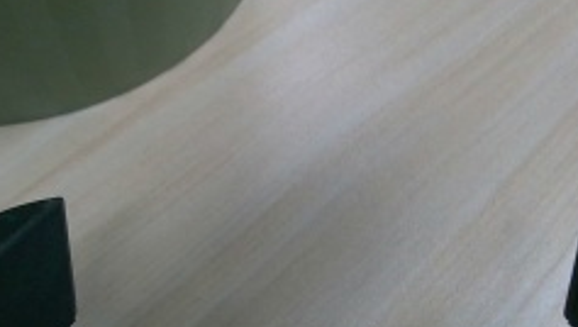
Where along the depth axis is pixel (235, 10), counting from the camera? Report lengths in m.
0.171 m
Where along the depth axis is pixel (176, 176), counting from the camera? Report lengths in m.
0.138 m
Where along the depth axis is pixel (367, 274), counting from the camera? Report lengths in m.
0.128 m
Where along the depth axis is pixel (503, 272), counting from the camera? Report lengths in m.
0.131 m
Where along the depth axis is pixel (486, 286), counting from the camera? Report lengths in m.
0.129 m
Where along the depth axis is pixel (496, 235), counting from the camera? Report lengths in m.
0.136 m
